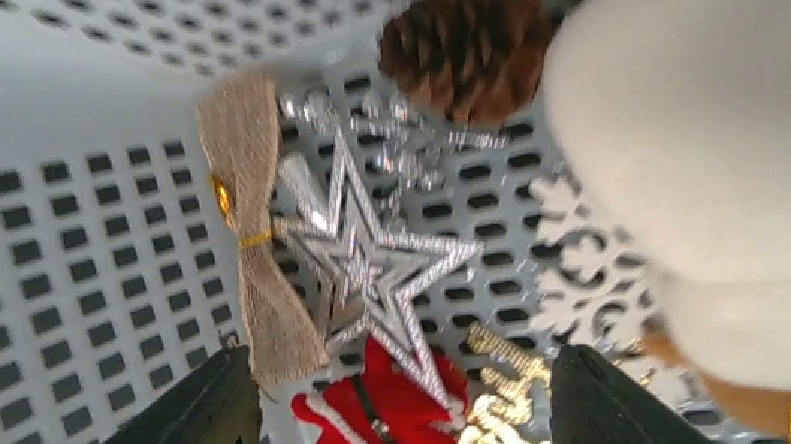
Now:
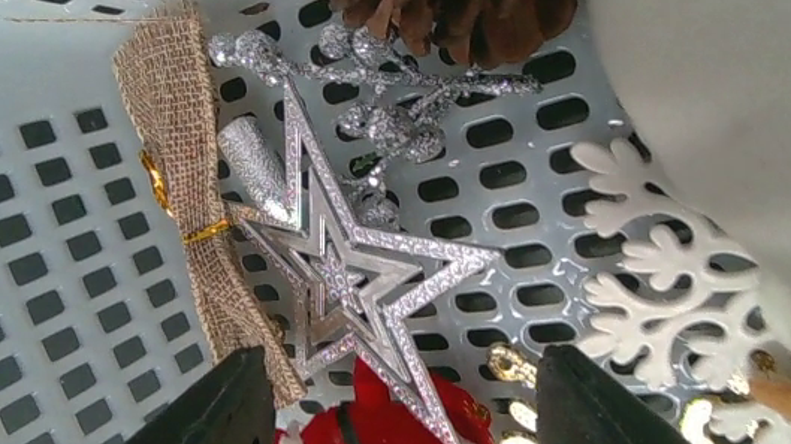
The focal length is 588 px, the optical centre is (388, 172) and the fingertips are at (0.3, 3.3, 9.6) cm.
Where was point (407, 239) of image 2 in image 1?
[418, 240]
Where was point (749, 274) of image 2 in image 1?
[642, 268]
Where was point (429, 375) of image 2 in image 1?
[426, 343]
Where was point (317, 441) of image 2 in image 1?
[337, 397]
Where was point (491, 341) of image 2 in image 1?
[469, 323]
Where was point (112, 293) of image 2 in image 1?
[180, 283]
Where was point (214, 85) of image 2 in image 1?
[280, 130]
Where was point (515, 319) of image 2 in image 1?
[487, 306]
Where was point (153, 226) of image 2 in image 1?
[211, 233]
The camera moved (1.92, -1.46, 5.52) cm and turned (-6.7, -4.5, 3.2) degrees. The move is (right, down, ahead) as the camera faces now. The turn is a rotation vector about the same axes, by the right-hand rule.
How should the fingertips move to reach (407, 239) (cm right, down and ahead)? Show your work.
Match in image 1: (418, 240)
Lens distortion: small
With the camera's turn undone = (418, 240) rotated by (6.7, 4.5, -3.2) degrees = (466, 168)
Disparity in y = 168 - 239 = -71 px
Pixels from centre = 168 - 172 = -4 px
Depth = (focal length · move down - pixels from centre · move ahead) / disparity = (588 · (-1.46) - (-4) · 5.52) / (-71) = (-858.48 - (-22.08)) / (-71) = -836.4 / (-71) = 11.8 cm
Right of the camera = (x - centre x) · depth / focal length = (407 - 388) · 11.8 / 588 = 0.4 cm
Down from the camera = (y - centre y) · depth / focal length = (239 - 172) · 11.8 / 588 = 1.3 cm
Offset = (right, down, depth) - fingertips = (0.4, 1.3, 11.8) - (0.3, 3.3, 9.6) = (0.1, -2.0, 2.2) cm
Between the fingers? no
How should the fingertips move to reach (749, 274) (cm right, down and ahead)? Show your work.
Match in image 1: (642, 268)
Lens distortion: small
With the camera's turn undone = (642, 268) rotated by (6.7, 4.5, -3.2) degrees = (699, 185)
Disparity in y = 185 - 274 = -89 px
Pixels from centre = 185 - 172 = 13 px
Depth = (focal length · move down - pixels from centre · move ahead) / disparity = (588 · (-1.46) - 13 · 5.52) / (-89) = (-858.48 - 71.76) / (-89) = -930.24 / (-89) = 10.5 cm
Right of the camera = (x - centre x) · depth / focal length = (749 - 388) · 10.5 / 588 = 6.4 cm
Down from the camera = (y - centre y) · depth / focal length = (274 - 172) · 10.5 / 588 = 1.8 cm
Offset = (right, down, depth) - fingertips = (6.4, 1.8, 10.5) - (0.3, 3.3, 9.6) = (6.1, -1.5, 0.9) cm
Between the fingers? no
